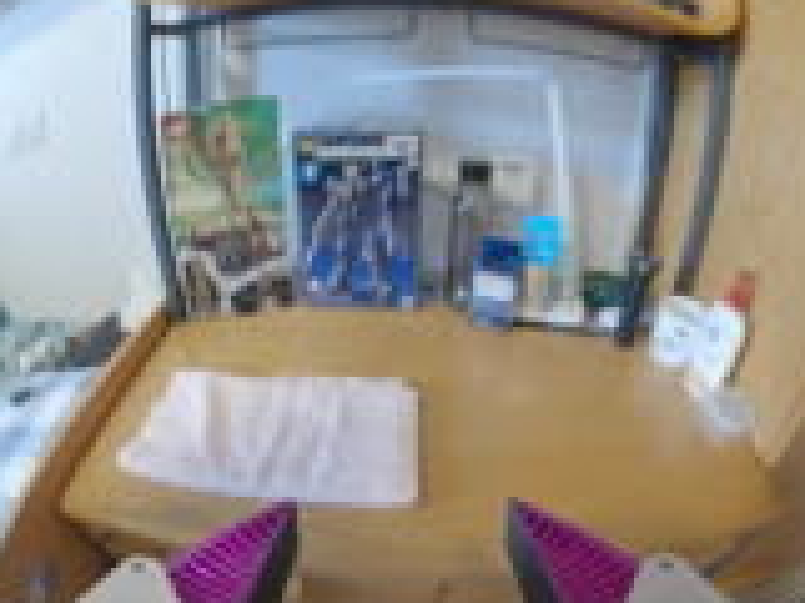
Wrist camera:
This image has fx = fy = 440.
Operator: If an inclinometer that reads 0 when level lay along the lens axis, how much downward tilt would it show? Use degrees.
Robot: 30 deg
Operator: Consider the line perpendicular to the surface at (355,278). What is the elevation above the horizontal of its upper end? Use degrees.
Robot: 3 deg
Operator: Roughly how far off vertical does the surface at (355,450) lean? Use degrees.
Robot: 90 deg
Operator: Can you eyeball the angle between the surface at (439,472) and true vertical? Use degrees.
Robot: 90 deg
